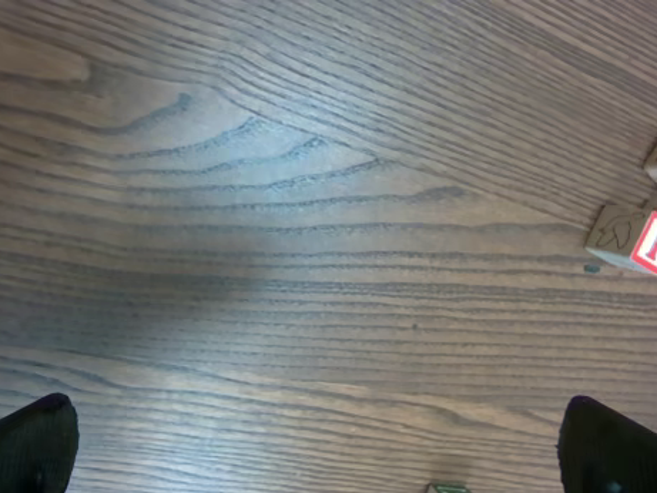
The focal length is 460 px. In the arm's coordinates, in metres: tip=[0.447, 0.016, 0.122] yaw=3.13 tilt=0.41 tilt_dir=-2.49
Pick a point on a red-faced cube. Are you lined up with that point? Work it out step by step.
Red-faced cube: at (633, 237)
Going straight down, the gripper lands at: (220, 274)
Error right in the picture ~ 0.226 m
Error up in the picture ~ 0.014 m
Picture right, in the arm's axes = (cos(yaw), sin(yaw)) = (cos(3.13), sin(3.13)) = (-1.000, 0.012)
Picture up, in the arm's axes = (-sin(yaw), cos(yaw)) = (-0.012, -1.000)
Move = error right * picture right + error up * picture up = 0.226 * (-1.000, 0.012) + 0.014 * (-0.012, -1.000) = (-0.226, -0.011) m
Target = tip + move = (0.447, 0.016) + (-0.226, -0.011) = (0.221, 0.005) m
Length of the move = sqrt((-0.226)**2 + (-0.011)**2) = 0.226 m
Lined up (within 0.02 m)? 0.226 >= 0.02, so no
